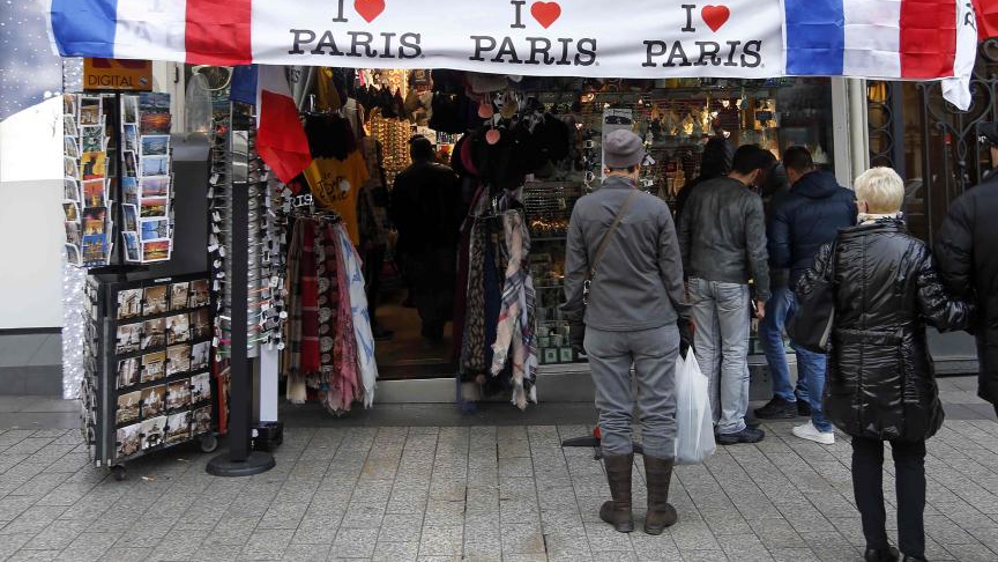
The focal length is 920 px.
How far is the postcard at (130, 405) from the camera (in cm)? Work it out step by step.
Edges: (128, 392), (128, 422)
True span ≈ 16.5 cm
Span in pixels = 422 - 392 = 30 px
Depth = focal length * true span / span in pixels = 920 * 16.5 / 30 = 506.0 cm
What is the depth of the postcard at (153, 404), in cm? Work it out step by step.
Edges: (153, 386), (152, 417)
True span ≈ 17.7 cm
Span in pixels = sqrt((153 - 152)^2 + (417 - 386)^2) = 31 px
Depth = focal length * true span / span in pixels = 920 * 17.7 / 31 = 525.3 cm
